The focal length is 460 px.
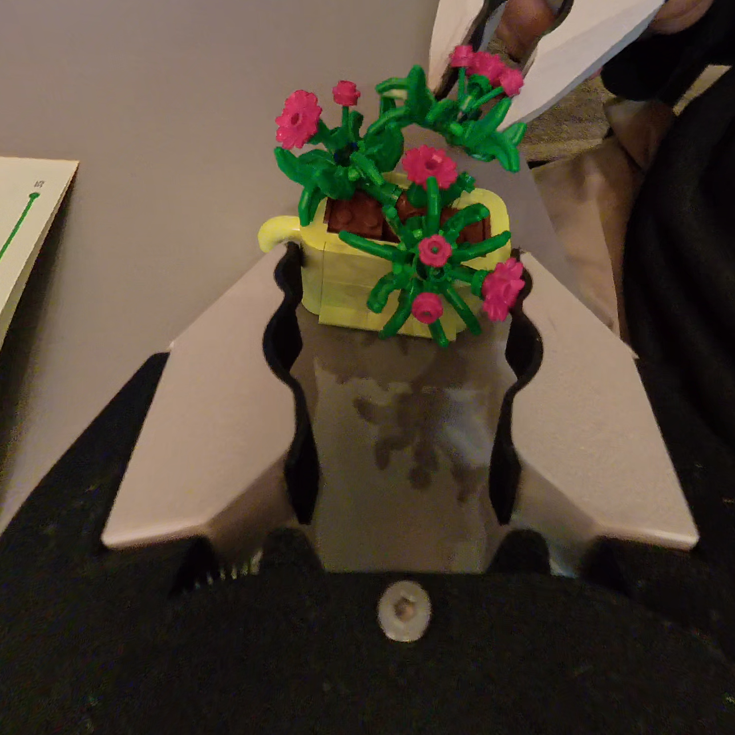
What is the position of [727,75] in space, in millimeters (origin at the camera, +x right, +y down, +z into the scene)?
(195, -158, 207)

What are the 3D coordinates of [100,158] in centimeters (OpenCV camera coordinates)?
(-10.2, -8.3, 17.8)

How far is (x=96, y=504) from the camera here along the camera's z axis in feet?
0.237

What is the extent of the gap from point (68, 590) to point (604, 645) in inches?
2.43

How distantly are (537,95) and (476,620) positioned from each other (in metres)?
0.129

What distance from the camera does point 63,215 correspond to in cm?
17.1

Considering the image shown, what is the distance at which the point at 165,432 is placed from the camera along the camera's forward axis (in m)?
0.081

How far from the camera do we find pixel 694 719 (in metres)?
0.046

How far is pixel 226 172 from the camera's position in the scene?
0.182 metres

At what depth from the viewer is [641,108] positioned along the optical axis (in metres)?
0.269

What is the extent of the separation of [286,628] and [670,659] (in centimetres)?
4.0

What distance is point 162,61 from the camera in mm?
192

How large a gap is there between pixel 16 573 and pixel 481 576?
0.057m

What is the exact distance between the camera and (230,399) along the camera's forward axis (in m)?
0.086

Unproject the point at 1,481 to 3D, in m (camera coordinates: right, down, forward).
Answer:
(-0.103, 0.030, 0.150)

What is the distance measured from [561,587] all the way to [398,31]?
0.253 metres

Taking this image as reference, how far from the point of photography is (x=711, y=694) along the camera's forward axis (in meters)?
0.047
